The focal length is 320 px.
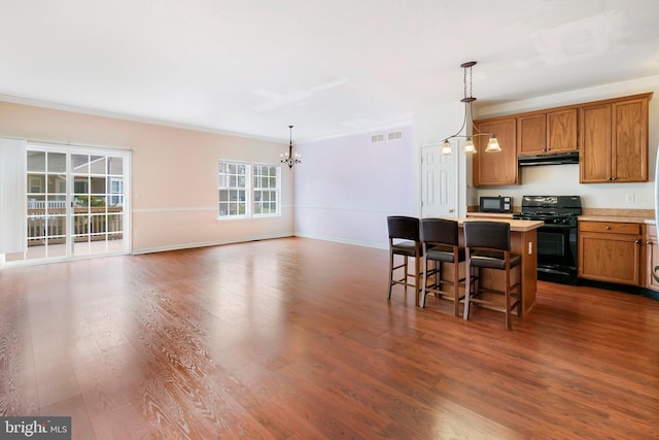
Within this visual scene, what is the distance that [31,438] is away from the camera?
5.37 ft

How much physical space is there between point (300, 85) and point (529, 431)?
176 inches

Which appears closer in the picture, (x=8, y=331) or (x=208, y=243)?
(x=8, y=331)

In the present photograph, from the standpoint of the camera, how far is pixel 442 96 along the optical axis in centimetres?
505

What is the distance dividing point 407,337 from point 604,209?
3888mm

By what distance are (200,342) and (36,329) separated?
159cm

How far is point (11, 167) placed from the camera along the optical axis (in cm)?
516

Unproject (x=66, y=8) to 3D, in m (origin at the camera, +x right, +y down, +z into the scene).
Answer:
(-2.28, -1.83, 2.75)

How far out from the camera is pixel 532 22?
2932 millimetres

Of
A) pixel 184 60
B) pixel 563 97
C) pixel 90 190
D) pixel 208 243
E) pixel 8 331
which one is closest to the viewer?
pixel 8 331

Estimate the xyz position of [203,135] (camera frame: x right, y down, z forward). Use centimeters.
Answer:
(-297, -199, 750)

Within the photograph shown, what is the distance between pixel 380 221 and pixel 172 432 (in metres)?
6.11

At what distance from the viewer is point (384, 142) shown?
713 cm

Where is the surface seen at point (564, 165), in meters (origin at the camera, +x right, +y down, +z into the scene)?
(3.56, -0.83, 4.81)

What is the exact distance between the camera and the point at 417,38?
3223 millimetres

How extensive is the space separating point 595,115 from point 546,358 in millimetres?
3744

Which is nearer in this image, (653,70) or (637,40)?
(637,40)

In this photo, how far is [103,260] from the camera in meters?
5.98

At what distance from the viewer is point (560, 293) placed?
4.01 metres

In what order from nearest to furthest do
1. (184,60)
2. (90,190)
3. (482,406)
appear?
1. (482,406)
2. (184,60)
3. (90,190)

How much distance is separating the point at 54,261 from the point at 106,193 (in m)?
1.50

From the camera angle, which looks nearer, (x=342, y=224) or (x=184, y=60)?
(x=184, y=60)

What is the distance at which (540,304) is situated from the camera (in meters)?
3.59
